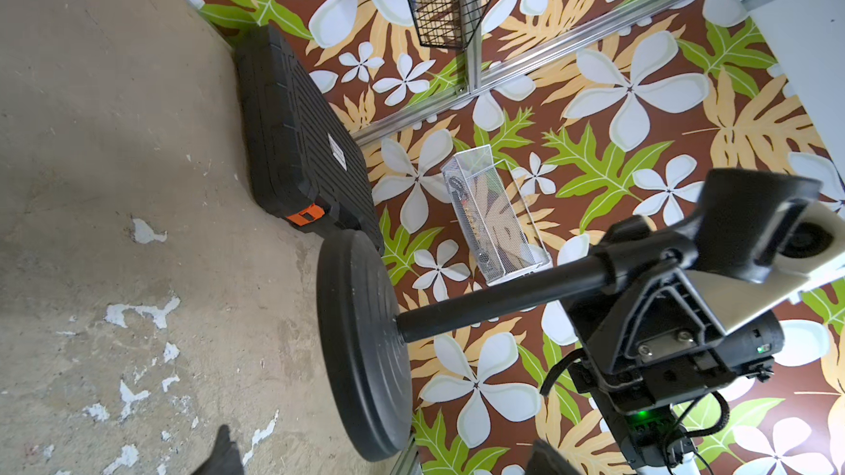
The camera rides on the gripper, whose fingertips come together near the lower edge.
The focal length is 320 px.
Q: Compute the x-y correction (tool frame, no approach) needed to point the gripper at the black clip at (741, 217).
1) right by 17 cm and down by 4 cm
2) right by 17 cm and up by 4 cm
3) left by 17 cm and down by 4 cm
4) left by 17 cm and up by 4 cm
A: 2)
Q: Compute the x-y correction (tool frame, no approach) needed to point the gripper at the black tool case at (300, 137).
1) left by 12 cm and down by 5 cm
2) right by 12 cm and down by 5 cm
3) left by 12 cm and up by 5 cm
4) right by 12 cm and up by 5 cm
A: 3)
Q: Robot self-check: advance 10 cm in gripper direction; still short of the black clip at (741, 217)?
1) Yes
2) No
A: 2)
